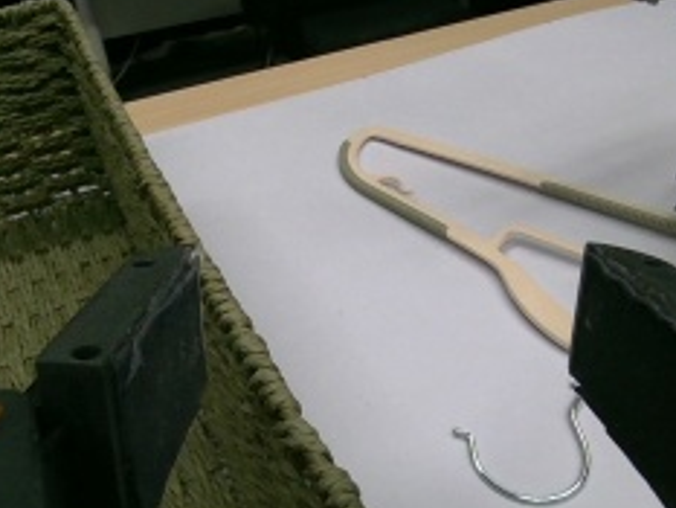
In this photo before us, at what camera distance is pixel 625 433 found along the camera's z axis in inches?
3.58

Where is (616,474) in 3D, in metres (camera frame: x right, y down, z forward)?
(0.111, 0.088, 0.244)

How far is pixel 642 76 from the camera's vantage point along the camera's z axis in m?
0.525

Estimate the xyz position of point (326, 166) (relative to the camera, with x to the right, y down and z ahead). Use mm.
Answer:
(-7, -57, 424)

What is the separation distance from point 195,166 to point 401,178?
137mm

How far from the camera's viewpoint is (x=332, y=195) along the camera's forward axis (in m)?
0.396

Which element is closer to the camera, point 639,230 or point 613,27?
point 639,230

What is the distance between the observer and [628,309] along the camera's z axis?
0.291 ft

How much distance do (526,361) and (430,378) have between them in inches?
1.85

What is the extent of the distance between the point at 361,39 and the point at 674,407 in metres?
1.177

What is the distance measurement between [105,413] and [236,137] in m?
0.402

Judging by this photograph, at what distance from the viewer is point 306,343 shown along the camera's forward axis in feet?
0.988

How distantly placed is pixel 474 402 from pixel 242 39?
2.222 m

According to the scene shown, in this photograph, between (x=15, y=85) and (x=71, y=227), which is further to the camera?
(x=71, y=227)

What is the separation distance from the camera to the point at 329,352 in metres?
0.297

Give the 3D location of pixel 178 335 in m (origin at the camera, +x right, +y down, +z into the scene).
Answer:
(-0.023, 0.012, 0.090)

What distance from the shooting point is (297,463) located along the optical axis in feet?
0.400

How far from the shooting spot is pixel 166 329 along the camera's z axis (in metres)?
0.085

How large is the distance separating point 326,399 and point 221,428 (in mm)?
74

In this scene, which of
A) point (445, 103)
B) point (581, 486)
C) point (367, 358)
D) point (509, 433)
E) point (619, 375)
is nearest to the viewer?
point (619, 375)

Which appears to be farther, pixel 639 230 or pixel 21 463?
pixel 639 230

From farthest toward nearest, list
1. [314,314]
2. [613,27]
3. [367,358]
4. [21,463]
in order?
1. [613,27]
2. [314,314]
3. [367,358]
4. [21,463]

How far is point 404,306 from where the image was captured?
1.050ft
